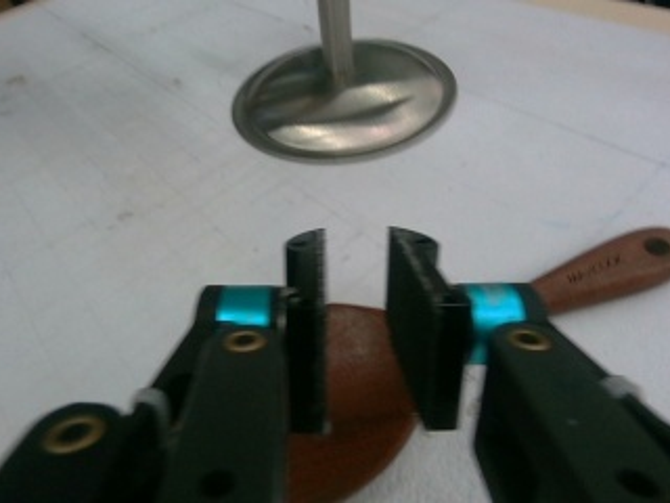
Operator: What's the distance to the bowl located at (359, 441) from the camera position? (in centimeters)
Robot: 14.6
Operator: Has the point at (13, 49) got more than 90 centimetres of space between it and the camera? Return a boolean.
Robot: false
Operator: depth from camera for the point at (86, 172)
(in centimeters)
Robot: 27.6
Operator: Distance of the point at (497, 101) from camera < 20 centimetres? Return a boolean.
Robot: false
